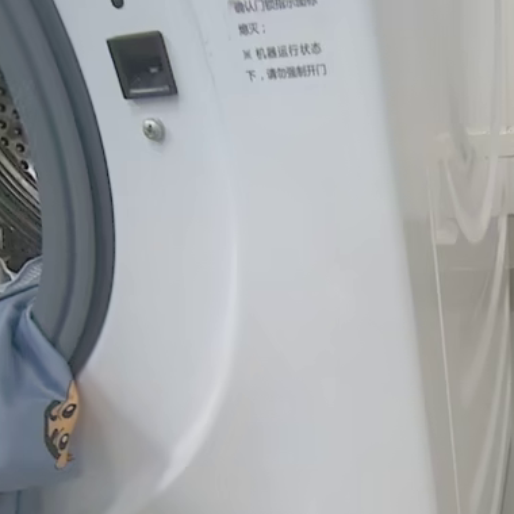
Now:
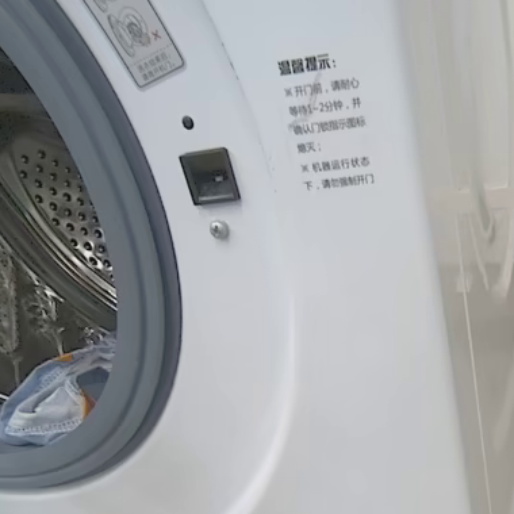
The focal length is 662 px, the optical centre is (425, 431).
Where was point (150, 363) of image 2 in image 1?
[80, 285]
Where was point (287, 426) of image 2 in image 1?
[230, 361]
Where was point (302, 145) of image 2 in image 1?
[244, 26]
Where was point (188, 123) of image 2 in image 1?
[117, 1]
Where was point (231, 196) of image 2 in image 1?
[167, 90]
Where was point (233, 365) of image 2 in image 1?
[172, 291]
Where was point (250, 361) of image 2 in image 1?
[191, 287]
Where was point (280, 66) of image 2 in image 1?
out of view
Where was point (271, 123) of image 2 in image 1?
out of view
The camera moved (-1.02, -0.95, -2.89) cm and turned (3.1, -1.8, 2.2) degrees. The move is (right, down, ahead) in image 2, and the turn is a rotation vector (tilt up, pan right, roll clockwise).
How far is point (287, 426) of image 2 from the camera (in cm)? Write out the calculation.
Same point in image 1: (230, 361)
Lens distortion: small
Without the rotation = (230, 361) rotated by (-3.1, 1.8, -2.2) degrees = (251, 405)
Parallax in x = 251 − 287 = -36 px
Pixels from centre = 251 − 425 = -174 px
Depth = (focal length × move right − pixels from centre × move ahead) ÷ parallax = (662 × (-1.02) − (-174) × (-2.89)) ÷ (-36) = (-675.24 − 502.86) ÷ (-36) = -1178.1 ÷ (-36) = 32.7 cm
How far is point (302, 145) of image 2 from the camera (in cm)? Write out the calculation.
Same point in image 1: (244, 26)
Lens distortion: too large to triangulate
Depth by eye ≈ 25.1 cm
